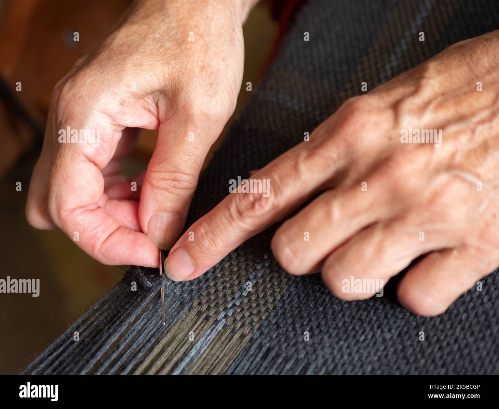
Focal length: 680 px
The camera's distance to the sewing needle seen at x=162, y=287 comes out to 27.3cm.
